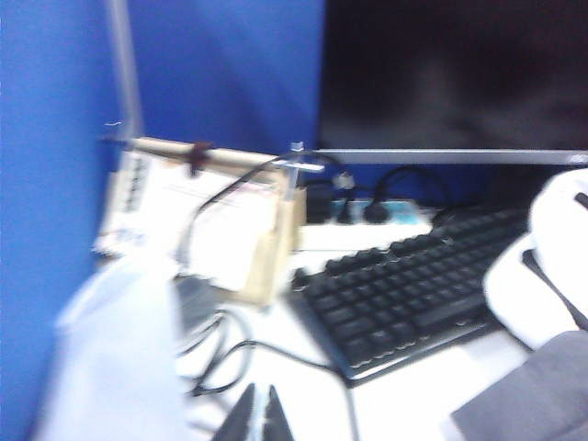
Question: Find the black keyboard. Give the pixel, then the depth in metres.
Answer: <404, 290>, 0.424 meters

Question: What's the camera's distance to the surface at <554, 367>?
Answer: Around 0.299 meters.

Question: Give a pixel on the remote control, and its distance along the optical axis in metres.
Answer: Remote control not found.

Question: I want to know how far the surface at <427, 336> is from the camera.
Answer: Around 0.387 meters.

